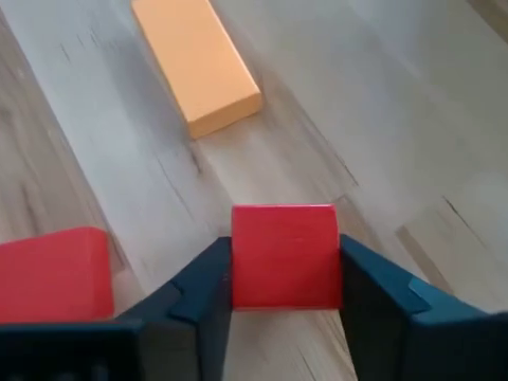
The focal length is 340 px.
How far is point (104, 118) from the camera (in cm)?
14.3
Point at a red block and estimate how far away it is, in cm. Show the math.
Position in the image: (287, 273)
Endpoints: (286, 206), (287, 308)
Size in pixels = sqrt((287 - 286)**2 + (308 - 206)**2) = 102 px
Real size ~ 2.8 cm
Depth = focal length * real size / size in pixels = 340 * 2.8 / 102 = 9.3 cm
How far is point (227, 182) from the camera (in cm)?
13.6
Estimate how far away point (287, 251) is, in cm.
9.6
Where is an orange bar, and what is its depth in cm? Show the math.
Position in the image: (214, 88)
Endpoints: (163, 71), (230, 40)
Size in pixels = sqrt((230 - 163)**2 + (71 - 40)**2) = 74 px
Real size ~ 2.9 cm
Depth = focal length * real size / size in pixels = 340 * 2.9 / 74 = 13.3 cm
